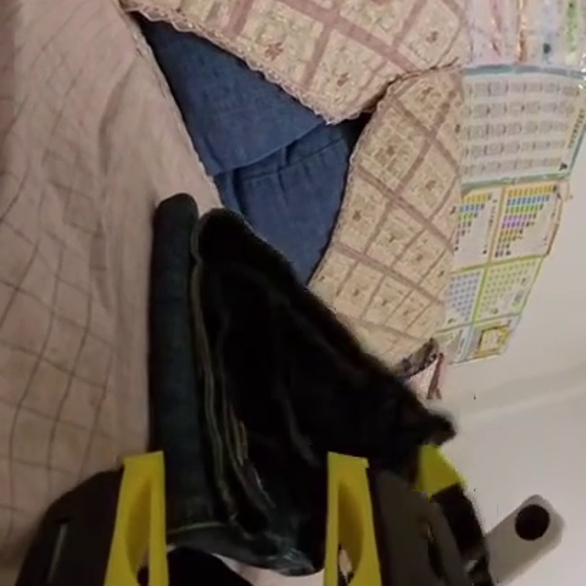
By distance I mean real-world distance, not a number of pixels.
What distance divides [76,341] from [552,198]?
2.225 m

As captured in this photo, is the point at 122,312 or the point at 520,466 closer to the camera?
the point at 122,312

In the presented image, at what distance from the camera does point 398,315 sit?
4.854ft

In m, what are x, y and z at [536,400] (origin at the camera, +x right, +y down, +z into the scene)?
(2.279, 0.795, 3.366)

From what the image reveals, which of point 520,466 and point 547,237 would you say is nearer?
point 547,237

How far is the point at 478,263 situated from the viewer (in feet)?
7.013

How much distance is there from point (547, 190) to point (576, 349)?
1.969 meters

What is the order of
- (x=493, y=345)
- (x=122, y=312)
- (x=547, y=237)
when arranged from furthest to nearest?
(x=493, y=345) > (x=547, y=237) > (x=122, y=312)

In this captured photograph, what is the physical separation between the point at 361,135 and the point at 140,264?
804mm

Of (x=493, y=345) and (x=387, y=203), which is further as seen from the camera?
(x=493, y=345)

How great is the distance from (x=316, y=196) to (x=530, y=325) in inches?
93.87

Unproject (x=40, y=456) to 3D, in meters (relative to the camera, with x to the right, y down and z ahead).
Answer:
(-0.101, 0.058, 0.132)

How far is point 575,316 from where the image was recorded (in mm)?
2716

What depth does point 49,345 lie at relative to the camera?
0.156 meters

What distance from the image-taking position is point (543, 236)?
2.040 meters

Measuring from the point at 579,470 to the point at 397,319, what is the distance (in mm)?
2933

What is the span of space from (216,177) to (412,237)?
2.018 feet

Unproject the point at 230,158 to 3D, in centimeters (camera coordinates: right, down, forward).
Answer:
(-11.9, -28.2, 84.5)

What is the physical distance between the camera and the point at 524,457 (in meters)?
3.089

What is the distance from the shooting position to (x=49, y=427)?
0.142 m

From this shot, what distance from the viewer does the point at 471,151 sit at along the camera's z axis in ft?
5.257

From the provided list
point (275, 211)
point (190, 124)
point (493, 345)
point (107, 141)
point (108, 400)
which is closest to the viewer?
point (108, 400)

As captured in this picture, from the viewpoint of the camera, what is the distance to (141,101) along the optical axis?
17.71 inches
